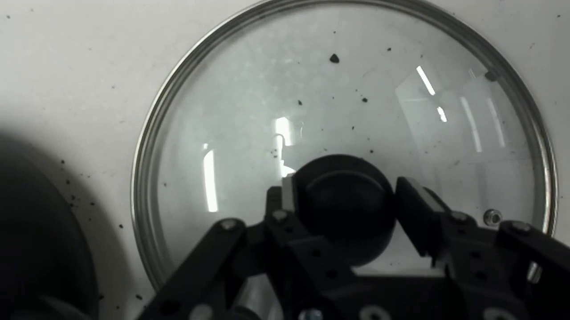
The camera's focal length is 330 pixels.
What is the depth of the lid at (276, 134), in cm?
19.6
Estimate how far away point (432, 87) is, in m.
0.192
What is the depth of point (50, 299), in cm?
12.6
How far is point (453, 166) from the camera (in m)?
0.193
